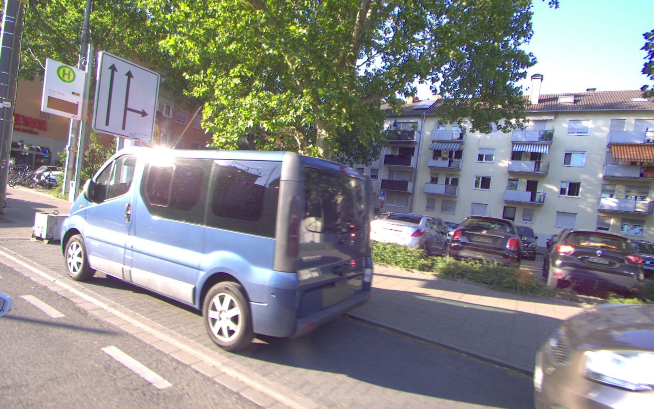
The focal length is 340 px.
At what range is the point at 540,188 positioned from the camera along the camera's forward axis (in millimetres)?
32279

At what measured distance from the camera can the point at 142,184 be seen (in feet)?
13.4

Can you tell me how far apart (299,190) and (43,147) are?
35.3m

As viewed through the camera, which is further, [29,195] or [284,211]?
[29,195]

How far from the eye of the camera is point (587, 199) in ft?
99.7

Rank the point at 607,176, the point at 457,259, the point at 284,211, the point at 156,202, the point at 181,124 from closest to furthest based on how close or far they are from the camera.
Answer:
1. the point at 284,211
2. the point at 156,202
3. the point at 457,259
4. the point at 607,176
5. the point at 181,124

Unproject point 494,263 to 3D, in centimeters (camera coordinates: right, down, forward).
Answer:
(378, 110, 766)

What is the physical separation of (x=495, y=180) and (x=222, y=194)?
35.7 meters

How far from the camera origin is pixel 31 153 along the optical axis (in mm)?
27832

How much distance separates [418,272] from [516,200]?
95.2ft

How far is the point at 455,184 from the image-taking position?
41.0 metres

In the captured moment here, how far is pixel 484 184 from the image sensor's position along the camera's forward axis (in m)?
39.4

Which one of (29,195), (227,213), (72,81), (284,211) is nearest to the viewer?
(284,211)

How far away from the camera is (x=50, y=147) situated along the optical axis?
28863 millimetres

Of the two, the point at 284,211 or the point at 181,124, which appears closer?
the point at 284,211

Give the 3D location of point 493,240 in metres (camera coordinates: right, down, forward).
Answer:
(4.17, 0.64, 8.51)

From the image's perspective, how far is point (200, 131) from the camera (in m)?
38.1

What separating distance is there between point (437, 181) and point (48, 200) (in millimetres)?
37899

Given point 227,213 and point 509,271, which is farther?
point 509,271

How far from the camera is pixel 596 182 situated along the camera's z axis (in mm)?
30145

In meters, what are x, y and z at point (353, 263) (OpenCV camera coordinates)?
(0.29, 0.56, 3.93)

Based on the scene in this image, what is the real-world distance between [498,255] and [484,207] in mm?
29125

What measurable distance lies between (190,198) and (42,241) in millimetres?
5694
